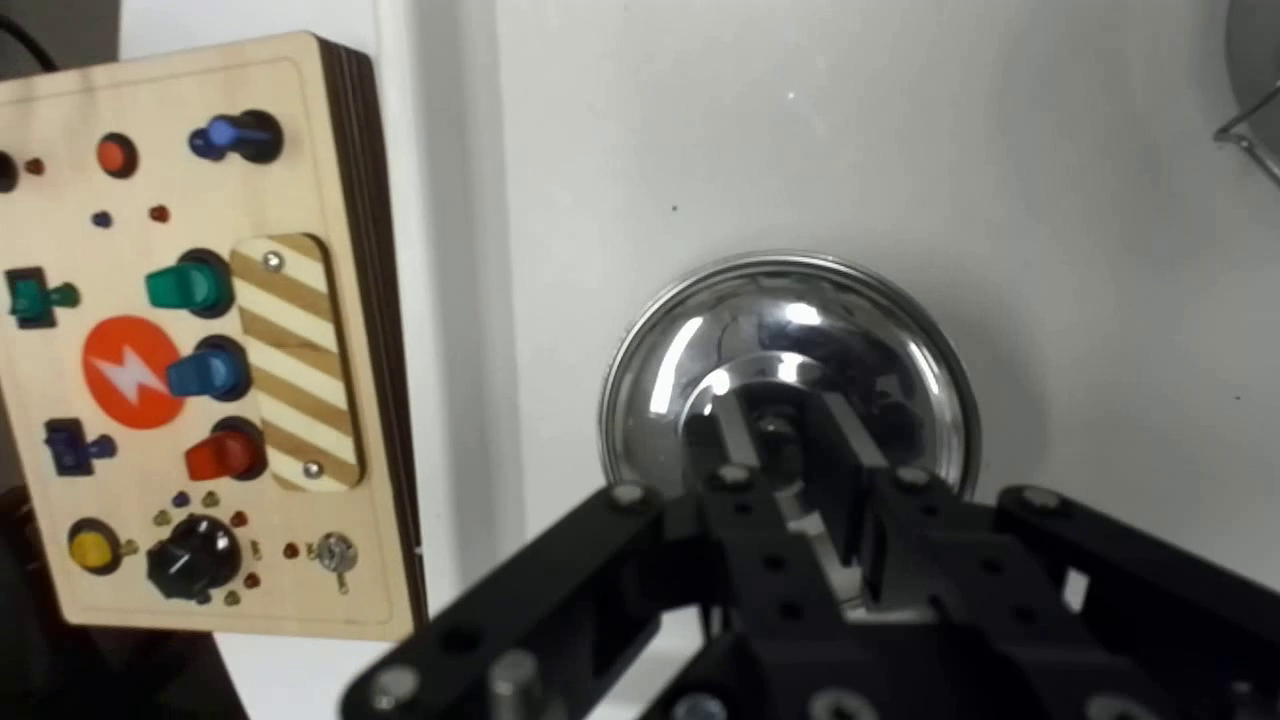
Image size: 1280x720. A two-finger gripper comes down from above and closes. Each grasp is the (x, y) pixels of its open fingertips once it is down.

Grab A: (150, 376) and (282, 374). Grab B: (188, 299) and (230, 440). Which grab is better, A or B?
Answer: A

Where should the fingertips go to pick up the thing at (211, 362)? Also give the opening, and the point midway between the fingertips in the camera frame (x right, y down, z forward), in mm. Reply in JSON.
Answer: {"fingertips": [[144, 394], [285, 343]], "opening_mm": 61, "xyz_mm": [-140, 3, 241]}

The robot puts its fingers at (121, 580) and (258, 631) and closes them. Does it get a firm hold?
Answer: No

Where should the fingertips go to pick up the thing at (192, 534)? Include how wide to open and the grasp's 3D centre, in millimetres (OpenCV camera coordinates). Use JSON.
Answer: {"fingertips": [[143, 534], [245, 586]], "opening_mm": 43, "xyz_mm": [-160, 72, 264]}

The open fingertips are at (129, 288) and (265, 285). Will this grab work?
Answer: Yes

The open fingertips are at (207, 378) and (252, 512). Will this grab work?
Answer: No

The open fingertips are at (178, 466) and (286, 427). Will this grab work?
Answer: Yes

